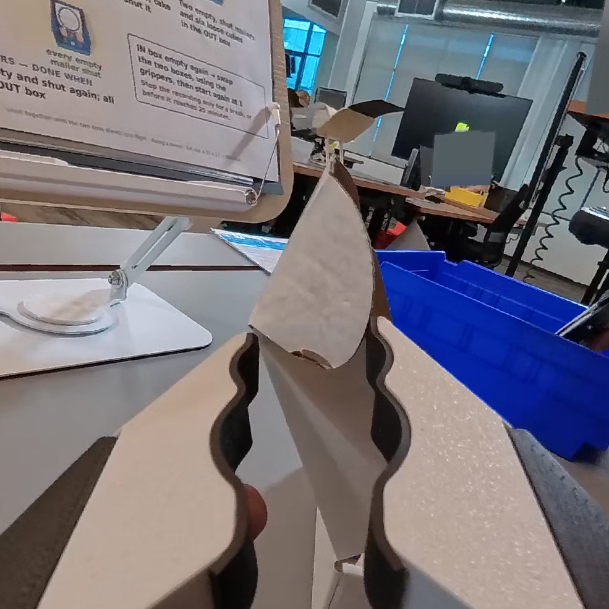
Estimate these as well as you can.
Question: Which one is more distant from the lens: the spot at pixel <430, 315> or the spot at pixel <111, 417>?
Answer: It would be the spot at pixel <430, 315>.

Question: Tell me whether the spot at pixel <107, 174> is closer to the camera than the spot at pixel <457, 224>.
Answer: yep

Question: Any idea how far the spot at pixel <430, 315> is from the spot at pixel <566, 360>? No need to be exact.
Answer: I'd say 13 cm.

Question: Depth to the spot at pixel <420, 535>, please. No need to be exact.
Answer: Maybe 7 cm.

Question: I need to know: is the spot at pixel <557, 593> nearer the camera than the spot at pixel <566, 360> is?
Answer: yep

